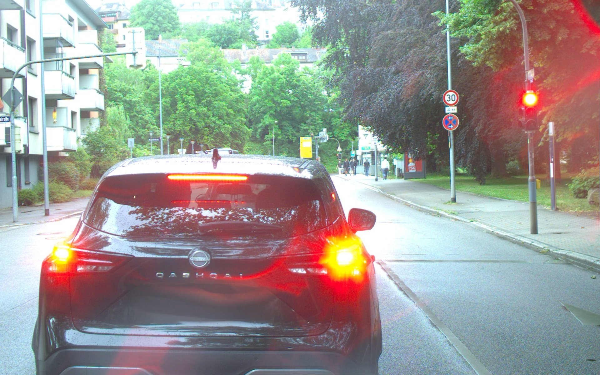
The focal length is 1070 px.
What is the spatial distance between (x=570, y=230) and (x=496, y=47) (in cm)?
927

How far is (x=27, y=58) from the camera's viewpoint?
41852 millimetres

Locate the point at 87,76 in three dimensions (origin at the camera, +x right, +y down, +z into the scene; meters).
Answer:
(-12.69, -6.45, 64.67)

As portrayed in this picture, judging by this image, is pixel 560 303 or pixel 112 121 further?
pixel 112 121

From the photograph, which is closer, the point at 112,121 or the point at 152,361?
the point at 152,361

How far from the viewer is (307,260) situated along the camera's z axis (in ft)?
16.9

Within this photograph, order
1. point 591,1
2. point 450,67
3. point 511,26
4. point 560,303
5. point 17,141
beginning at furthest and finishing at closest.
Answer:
point 450,67
point 17,141
point 591,1
point 511,26
point 560,303

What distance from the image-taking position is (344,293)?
5135 mm

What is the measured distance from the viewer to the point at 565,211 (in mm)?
30750

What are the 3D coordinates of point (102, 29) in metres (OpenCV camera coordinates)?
(-12.38, -9.68, 67.65)

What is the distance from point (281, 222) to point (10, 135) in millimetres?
35814

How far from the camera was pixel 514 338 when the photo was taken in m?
9.85

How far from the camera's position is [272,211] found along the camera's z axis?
5291 millimetres

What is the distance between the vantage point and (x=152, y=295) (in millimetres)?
5025

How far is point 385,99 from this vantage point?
55.9 meters

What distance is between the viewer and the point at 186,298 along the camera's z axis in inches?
203

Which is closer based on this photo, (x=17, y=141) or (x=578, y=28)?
(x=578, y=28)

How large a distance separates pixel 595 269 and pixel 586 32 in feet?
58.0

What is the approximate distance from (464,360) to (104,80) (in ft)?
200

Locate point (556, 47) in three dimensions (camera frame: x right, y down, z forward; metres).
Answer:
(8.43, -4.41, 34.89)

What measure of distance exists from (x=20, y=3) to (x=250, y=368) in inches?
1542

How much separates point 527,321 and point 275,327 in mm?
6401

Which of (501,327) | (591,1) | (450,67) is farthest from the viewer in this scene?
(450,67)
